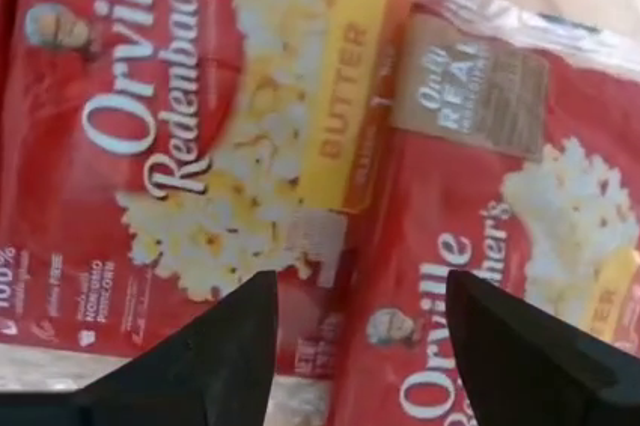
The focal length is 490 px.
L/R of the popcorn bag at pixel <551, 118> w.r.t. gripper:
Right.
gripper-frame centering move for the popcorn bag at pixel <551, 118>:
5.7 cm to the right, 2.9 cm up.
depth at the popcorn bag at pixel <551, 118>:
14.2 cm.
